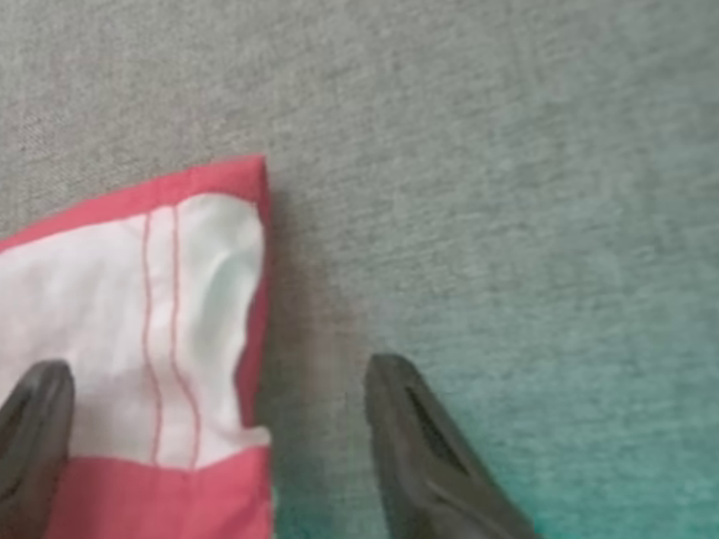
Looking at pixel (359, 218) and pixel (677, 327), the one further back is pixel (359, 218).
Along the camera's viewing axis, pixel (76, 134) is 0.151 meters out.
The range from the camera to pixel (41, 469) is 0.084 meters.
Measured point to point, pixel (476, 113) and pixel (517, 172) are 0.012 meters apart.
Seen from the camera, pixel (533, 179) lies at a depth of 0.112 meters.
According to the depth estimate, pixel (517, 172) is 0.113 meters from the camera.
